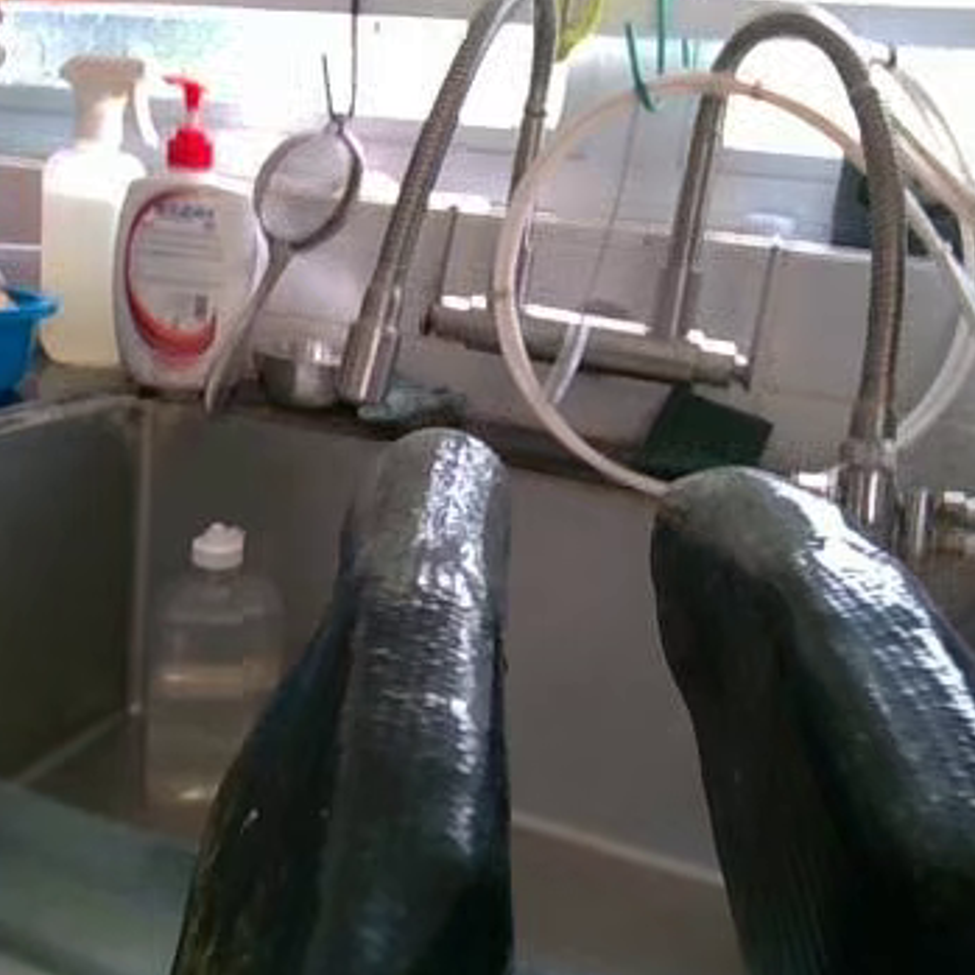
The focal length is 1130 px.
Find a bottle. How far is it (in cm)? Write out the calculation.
Position in the image: (188, 241)
Edges: (179, 388), (202, 126)
Size in pixels = √((202 - 179)² + (388 - 126)²) = 263 px
Physical size ≈ 15.8 cm
Depth = focal length · physical size / size in pixels = 1130 · 15.8 / 263 = 67.9 cm
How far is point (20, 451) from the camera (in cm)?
60.1
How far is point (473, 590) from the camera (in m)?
0.08
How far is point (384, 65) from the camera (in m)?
0.70
